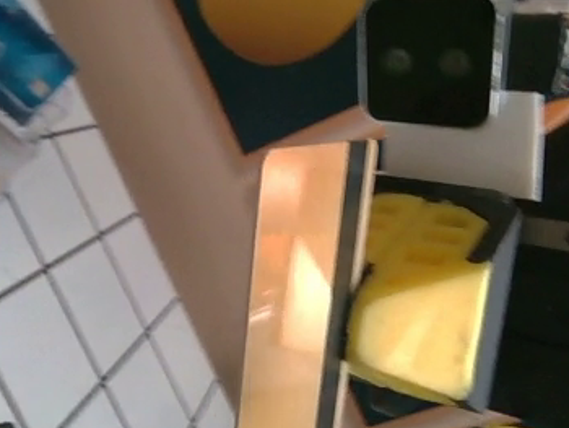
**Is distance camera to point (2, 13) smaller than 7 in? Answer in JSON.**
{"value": false}

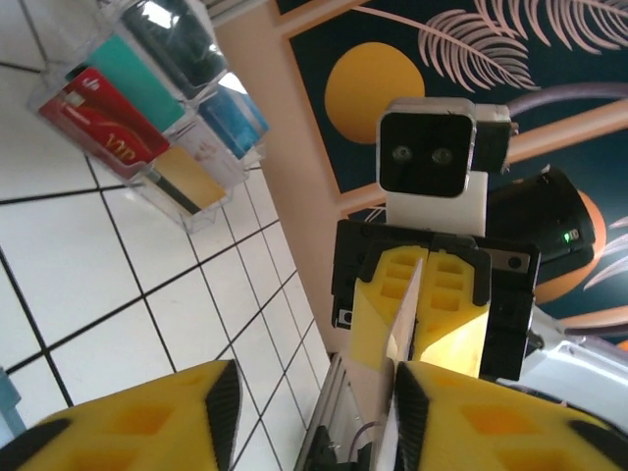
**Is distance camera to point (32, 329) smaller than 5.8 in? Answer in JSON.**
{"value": false}

